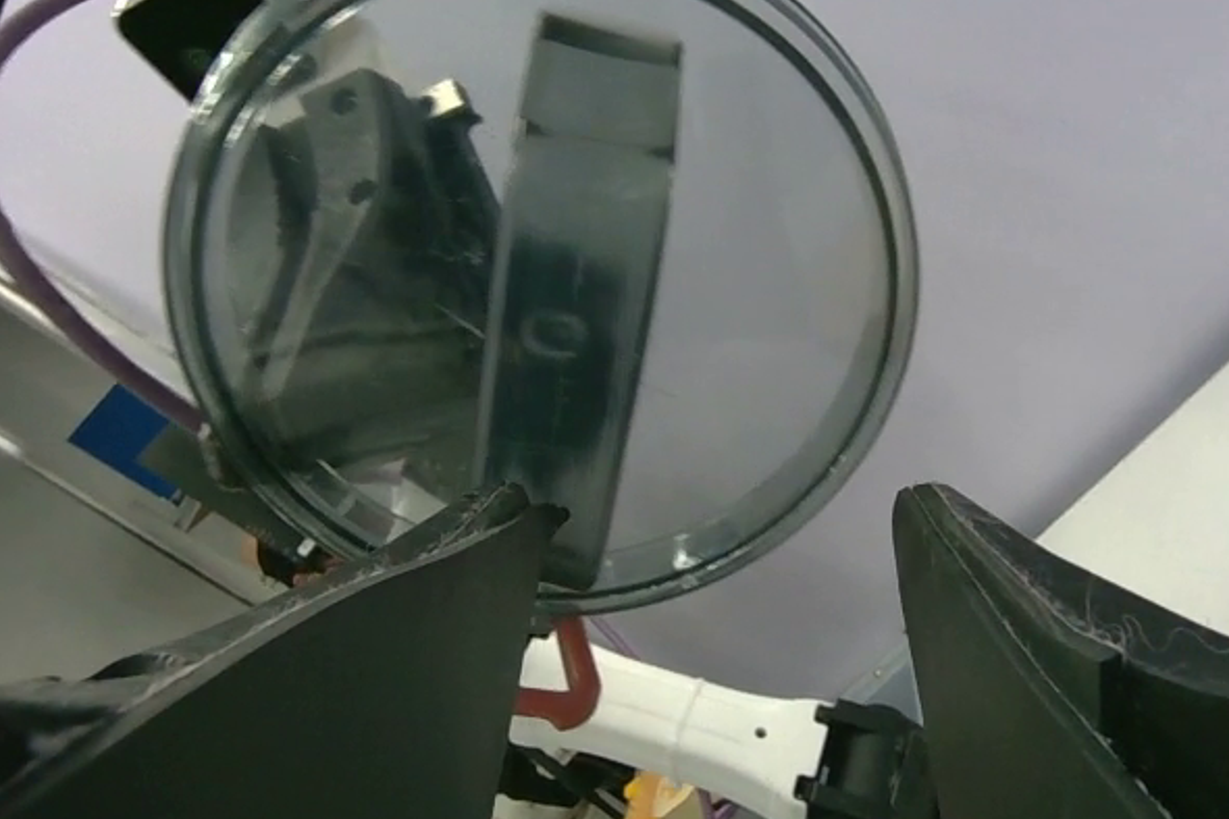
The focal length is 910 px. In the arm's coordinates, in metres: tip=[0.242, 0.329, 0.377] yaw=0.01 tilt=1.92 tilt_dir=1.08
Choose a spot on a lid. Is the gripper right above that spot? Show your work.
Lid: at (541, 269)
Spot straight below the gripper: below the picture
Gap right in the picture ≈ 0.011 m
Gap up in the picture ≈ 0.008 m
Picture right, in the arm's axes = (cos(yaw), sin(yaw)) = (cos(0.01), sin(0.01)) = (1.000, 0.010)
Picture up, in the arm's axes = (-sin(yaw), cos(yaw)) = (-0.010, 1.000)
Move = gap right * picture right + gap up * picture up = 0.011 * (1.000, 0.010) + 0.008 * (-0.010, 1.000) = (0.011, 0.008) m
Target = tip + move = (0.242, 0.329) + (0.011, 0.008) = (0.253, 0.337) m
Length of the move = sqrt(0.011^2 + 0.008^2) = 0.014 m
Lined up (within 0.02 m)? 0.014 < 0.02, so yes
